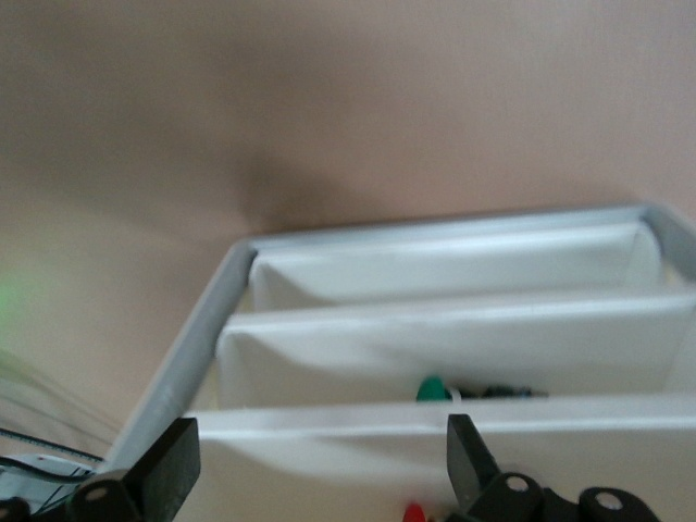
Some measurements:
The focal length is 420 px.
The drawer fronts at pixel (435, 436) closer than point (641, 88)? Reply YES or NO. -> YES
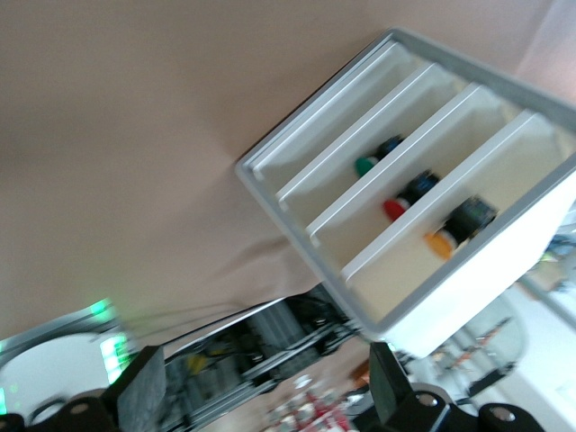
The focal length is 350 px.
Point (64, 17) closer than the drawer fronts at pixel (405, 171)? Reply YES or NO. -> YES
